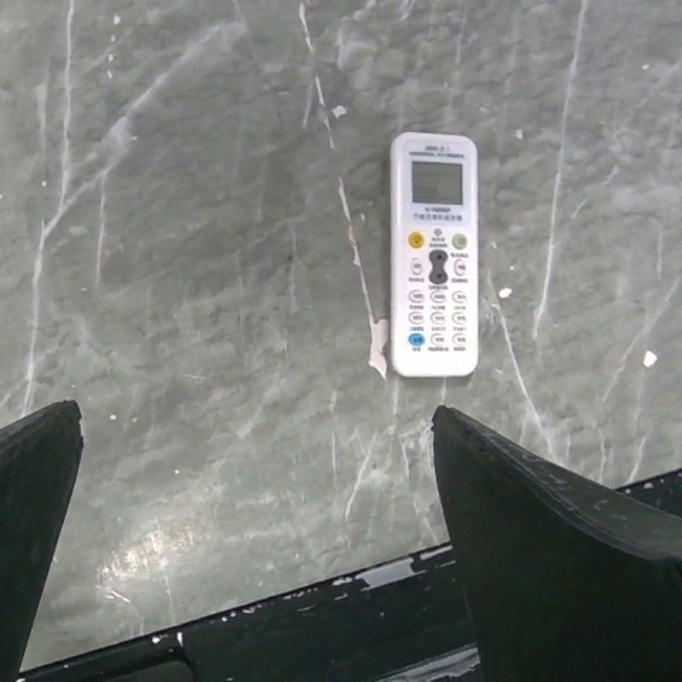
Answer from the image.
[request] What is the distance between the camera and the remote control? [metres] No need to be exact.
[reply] 0.33 m.
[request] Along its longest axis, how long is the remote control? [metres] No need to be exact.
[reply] 0.13 m.
